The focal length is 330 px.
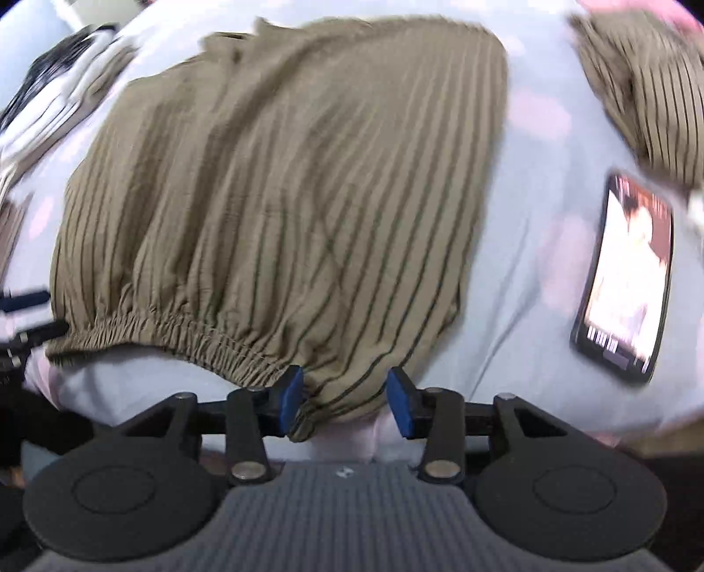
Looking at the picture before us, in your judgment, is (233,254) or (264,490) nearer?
(264,490)

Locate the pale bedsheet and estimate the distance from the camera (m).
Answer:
(528, 273), 0.197 m

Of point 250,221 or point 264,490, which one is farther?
point 250,221

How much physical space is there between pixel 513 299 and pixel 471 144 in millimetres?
121

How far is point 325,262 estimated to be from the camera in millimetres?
190

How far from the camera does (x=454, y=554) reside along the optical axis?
0.118 feet

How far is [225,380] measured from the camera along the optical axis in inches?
7.14

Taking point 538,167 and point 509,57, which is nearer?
point 538,167

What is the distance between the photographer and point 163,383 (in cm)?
20.8

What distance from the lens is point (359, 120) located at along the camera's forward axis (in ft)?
0.74

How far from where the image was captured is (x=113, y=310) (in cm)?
20.9

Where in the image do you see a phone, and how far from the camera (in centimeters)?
[624, 276], 17.5 centimeters

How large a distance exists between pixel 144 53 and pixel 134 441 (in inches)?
33.87

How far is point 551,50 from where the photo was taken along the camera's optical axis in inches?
10.89

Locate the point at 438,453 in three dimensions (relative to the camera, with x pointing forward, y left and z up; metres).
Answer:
(0.061, -0.018, -0.033)

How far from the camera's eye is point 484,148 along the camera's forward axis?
0.22m

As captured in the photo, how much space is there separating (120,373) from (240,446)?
227 mm

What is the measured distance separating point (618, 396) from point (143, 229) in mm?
367

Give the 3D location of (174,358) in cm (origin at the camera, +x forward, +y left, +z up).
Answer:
(20.8, 12.7, -4.4)
